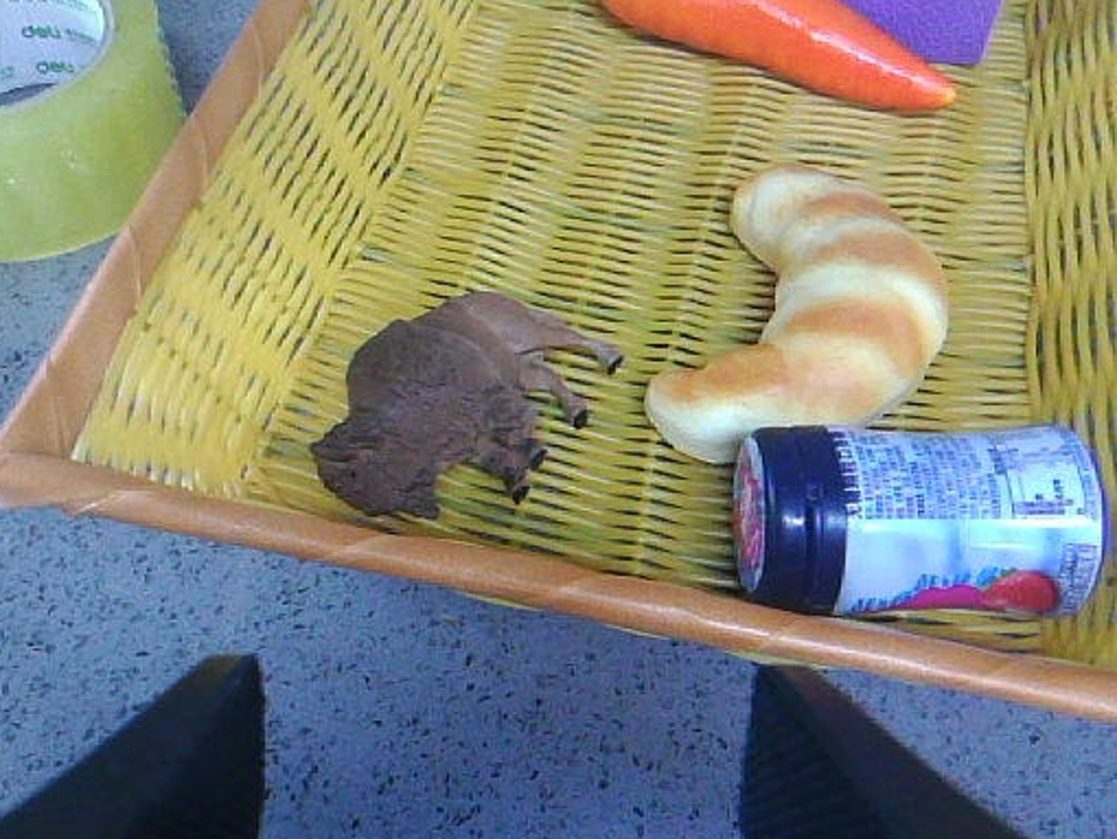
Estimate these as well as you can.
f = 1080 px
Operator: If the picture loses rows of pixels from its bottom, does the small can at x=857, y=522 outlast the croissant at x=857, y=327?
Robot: no
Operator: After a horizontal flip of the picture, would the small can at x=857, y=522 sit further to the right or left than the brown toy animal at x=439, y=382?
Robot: left
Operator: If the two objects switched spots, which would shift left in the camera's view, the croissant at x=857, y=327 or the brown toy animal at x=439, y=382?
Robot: the croissant
